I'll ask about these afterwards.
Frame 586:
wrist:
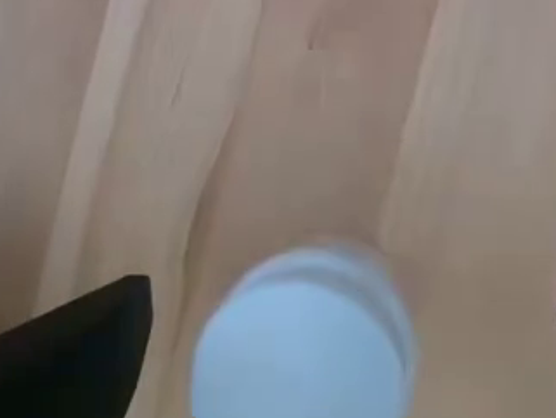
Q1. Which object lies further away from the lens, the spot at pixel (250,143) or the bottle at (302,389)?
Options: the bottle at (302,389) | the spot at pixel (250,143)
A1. the spot at pixel (250,143)

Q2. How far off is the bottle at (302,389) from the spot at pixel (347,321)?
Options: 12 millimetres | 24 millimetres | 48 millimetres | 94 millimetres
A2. 12 millimetres

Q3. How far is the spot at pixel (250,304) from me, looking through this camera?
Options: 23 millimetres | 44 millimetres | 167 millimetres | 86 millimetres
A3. 86 millimetres

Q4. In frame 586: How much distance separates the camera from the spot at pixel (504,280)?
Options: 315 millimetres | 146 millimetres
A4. 146 millimetres

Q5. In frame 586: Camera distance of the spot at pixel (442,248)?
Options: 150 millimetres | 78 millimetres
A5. 150 millimetres

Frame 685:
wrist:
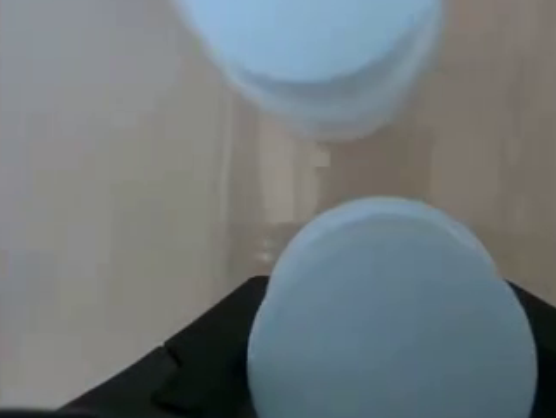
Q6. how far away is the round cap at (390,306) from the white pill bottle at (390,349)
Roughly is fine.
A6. 5 millimetres

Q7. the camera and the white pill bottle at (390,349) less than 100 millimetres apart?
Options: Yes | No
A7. Yes

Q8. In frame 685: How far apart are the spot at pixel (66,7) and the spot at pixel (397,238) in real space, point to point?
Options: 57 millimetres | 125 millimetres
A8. 125 millimetres

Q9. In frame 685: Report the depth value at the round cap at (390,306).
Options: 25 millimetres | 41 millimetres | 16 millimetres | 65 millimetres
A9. 65 millimetres

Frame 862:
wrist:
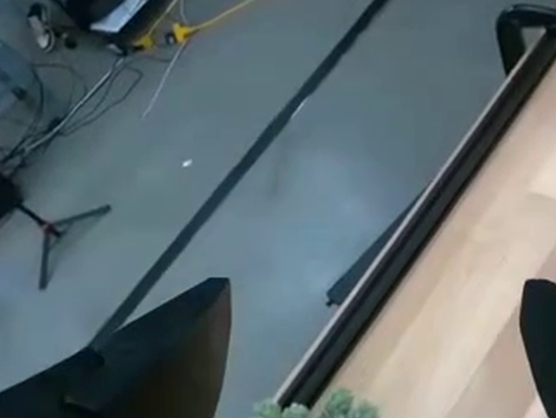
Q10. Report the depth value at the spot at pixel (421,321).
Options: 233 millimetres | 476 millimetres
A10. 476 millimetres

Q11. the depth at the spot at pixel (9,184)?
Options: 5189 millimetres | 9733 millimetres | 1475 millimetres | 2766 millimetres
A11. 2766 millimetres

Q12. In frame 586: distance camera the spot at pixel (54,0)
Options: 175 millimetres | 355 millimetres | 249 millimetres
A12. 175 millimetres

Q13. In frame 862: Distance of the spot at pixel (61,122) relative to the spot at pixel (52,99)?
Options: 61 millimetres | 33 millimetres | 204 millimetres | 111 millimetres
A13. 204 millimetres

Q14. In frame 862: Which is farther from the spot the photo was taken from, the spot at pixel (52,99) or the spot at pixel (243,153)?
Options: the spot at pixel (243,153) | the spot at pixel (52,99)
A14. the spot at pixel (52,99)

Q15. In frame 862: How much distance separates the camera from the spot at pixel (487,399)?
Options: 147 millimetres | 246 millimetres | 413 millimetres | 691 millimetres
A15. 413 millimetres

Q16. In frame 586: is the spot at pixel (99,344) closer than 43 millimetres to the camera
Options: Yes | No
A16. No

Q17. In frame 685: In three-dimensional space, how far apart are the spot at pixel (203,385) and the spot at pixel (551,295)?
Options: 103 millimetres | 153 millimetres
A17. 103 millimetres

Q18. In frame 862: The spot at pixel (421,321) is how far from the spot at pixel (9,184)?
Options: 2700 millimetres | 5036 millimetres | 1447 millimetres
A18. 2700 millimetres

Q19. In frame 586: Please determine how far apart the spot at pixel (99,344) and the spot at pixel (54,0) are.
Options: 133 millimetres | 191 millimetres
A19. 133 millimetres

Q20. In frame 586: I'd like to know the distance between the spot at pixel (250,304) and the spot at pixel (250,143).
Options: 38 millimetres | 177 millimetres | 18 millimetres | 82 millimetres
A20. 82 millimetres

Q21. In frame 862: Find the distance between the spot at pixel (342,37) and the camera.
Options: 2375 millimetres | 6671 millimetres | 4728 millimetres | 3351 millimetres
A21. 2375 millimetres

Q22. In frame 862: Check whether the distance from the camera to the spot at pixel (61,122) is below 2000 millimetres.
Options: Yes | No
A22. No

